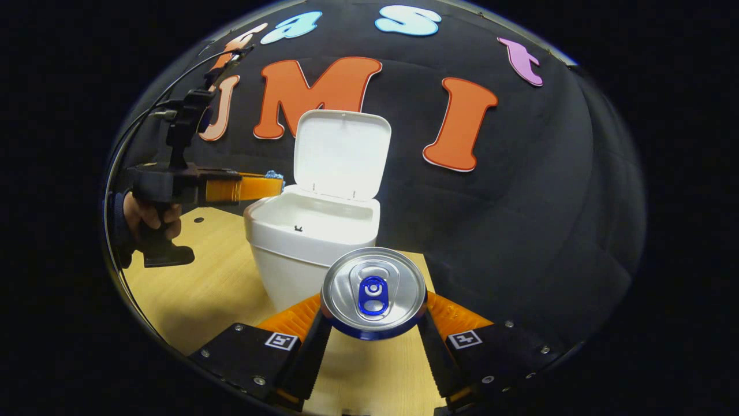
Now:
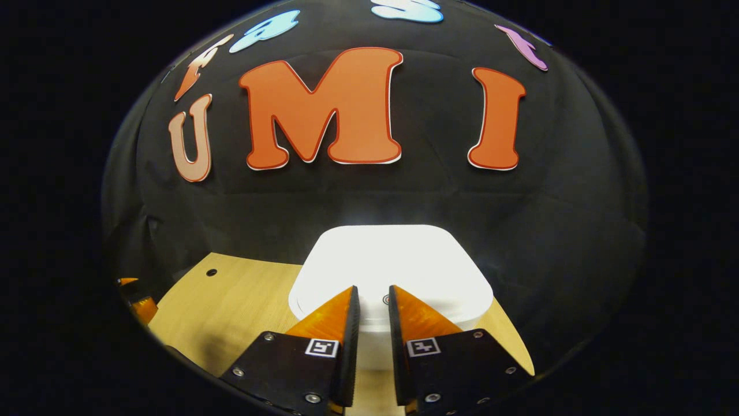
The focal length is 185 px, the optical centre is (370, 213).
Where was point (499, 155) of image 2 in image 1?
[455, 156]
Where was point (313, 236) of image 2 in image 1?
hidden
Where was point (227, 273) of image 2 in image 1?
[211, 222]
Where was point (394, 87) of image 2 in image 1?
[369, 90]
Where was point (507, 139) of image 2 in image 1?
[465, 143]
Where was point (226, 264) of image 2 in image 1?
[212, 215]
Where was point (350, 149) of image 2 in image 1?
hidden
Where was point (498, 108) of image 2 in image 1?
[463, 115]
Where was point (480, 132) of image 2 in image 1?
[437, 132]
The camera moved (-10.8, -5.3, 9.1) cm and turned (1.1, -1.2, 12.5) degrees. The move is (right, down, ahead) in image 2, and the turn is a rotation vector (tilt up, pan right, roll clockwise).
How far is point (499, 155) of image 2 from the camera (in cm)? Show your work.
In image 1: (455, 156)
Lens distortion: too large to triangulate
Depth by eye ≈ 33.9 cm
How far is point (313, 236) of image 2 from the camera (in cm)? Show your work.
In image 1: hidden, so can't triangulate
Depth by eye ≈ 49.7 cm
